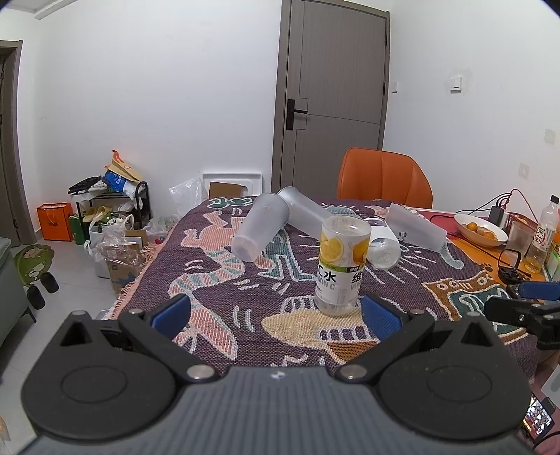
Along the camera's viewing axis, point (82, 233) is 168.6cm out.
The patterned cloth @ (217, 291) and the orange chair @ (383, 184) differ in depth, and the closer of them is the patterned cloth.
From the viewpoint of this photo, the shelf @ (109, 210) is 166.9cm away.
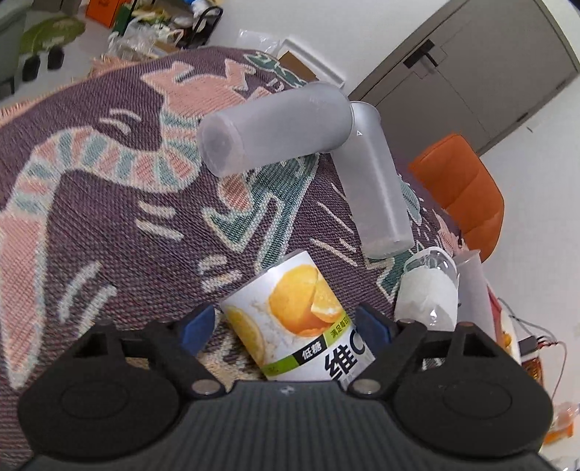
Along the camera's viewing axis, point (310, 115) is 23.3cm out.
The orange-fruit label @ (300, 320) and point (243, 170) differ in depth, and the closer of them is the orange-fruit label @ (300, 320).
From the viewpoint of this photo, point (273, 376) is 12.6cm away.
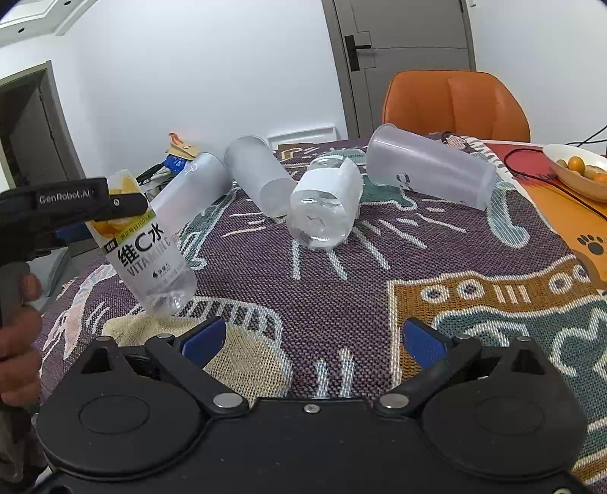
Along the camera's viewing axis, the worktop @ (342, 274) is 23.7cm out.
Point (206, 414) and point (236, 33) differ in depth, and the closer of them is point (206, 414).
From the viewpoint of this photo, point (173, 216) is 35.8cm away.
